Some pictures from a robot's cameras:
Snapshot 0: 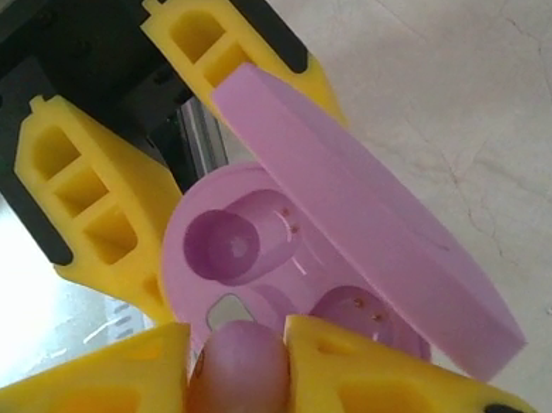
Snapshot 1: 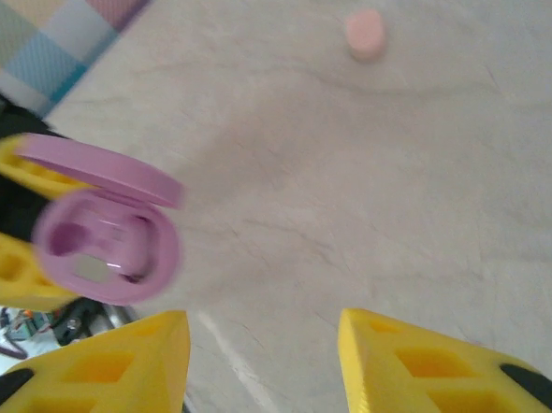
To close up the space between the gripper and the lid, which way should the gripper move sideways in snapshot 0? right
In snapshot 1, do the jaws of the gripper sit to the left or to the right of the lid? right
